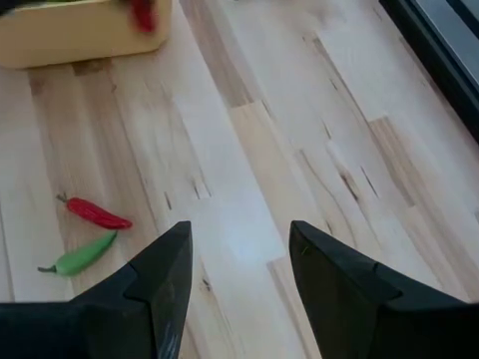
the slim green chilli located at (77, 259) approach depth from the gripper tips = 12.7 cm
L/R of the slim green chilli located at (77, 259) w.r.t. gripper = Left
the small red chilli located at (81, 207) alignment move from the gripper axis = 12.4 cm to the left, 6.3 cm down
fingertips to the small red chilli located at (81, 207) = 20.8 cm
